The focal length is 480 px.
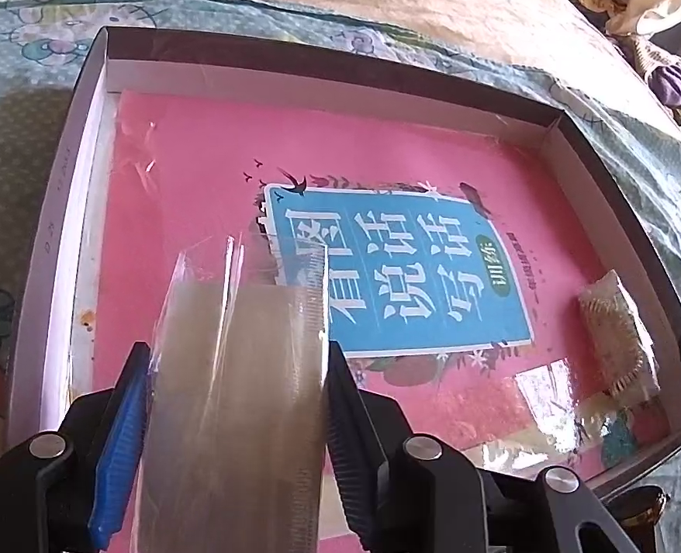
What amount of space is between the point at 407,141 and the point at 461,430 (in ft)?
0.531

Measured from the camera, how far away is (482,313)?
0.688 feet

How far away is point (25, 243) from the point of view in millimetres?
146

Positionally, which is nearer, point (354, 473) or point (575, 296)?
point (354, 473)

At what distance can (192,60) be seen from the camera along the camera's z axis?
20.9 centimetres

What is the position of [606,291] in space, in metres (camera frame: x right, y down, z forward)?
(0.146, 0.010, 0.231)

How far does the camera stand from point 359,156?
242mm

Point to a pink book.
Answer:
[203,152]

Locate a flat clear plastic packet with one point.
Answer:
(234,408)

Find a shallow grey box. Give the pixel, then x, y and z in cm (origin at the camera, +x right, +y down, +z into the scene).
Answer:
[60, 214], at (-8.5, -1.9, 12.8)

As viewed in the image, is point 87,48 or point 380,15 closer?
point 87,48

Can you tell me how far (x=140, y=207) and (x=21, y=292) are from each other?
0.079m

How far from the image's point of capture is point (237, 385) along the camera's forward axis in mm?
98

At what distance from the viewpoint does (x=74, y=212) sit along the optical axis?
0.491 feet

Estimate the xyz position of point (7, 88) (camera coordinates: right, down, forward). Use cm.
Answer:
(-16.2, -9.4, 18.2)

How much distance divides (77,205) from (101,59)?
3.22 inches

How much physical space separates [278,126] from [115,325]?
133 millimetres

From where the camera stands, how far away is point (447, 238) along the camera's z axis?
22.6 cm

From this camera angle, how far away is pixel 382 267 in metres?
0.200

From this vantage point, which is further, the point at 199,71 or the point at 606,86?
the point at 606,86
